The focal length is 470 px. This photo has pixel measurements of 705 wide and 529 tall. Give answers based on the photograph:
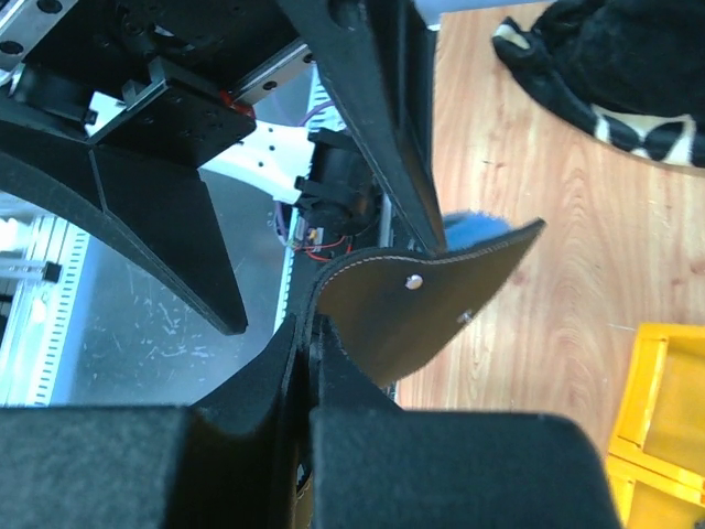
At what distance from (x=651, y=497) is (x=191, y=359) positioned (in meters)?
0.50

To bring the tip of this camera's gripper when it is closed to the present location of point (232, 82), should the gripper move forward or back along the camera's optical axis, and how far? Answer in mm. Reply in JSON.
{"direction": "forward", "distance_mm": 28}

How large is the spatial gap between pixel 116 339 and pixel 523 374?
520 mm

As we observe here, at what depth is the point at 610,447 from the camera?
1.367ft

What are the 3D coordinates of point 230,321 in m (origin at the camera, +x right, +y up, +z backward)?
(-0.048, -0.022, -0.186)

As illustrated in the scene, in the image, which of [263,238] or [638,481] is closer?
[638,481]

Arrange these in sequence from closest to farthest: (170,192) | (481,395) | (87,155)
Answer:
(87,155) < (170,192) < (481,395)

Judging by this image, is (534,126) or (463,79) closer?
(534,126)

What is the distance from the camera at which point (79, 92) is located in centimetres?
15.8

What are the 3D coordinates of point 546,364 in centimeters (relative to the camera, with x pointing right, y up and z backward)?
(19.2, -9.9, -47.7)

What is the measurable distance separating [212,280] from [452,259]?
0.304ft

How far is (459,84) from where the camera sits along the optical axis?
0.58 metres

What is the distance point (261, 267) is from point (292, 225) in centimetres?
6.6

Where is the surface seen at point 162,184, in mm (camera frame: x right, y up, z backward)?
(-75, 32, -183)

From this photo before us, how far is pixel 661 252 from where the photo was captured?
473mm

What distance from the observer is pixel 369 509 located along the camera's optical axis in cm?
3.0

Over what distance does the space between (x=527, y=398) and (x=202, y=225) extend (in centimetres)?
39.5

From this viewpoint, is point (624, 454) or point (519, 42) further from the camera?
point (519, 42)

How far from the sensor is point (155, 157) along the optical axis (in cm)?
18.6

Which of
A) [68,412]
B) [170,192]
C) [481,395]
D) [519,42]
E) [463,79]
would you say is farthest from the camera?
[463,79]

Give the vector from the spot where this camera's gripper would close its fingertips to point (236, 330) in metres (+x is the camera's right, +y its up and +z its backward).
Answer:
(-0.034, -0.008, -0.039)

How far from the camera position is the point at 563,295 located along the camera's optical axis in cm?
48.9

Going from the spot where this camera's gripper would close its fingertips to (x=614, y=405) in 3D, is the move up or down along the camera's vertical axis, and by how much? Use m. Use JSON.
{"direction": "down", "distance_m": 0.113}

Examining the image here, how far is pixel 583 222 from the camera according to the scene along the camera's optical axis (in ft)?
1.65

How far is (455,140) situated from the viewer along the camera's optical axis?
56.6 centimetres

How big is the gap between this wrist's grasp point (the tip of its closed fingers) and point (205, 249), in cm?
6.7

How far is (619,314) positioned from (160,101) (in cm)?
46.2
